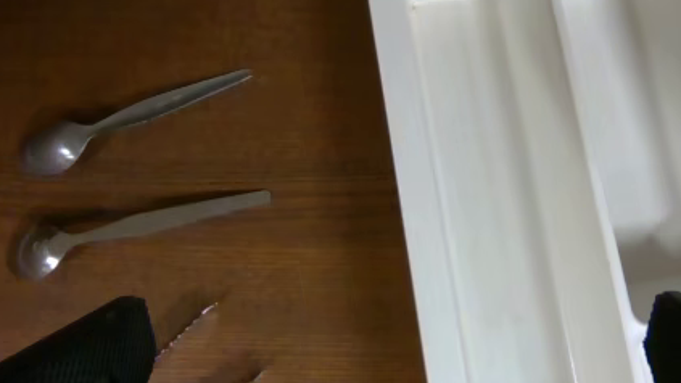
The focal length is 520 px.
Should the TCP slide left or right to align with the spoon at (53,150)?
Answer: left
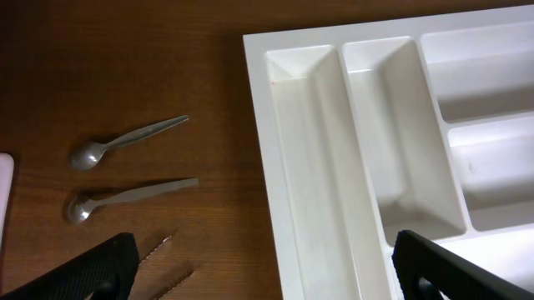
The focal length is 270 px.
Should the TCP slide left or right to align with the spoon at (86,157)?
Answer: left
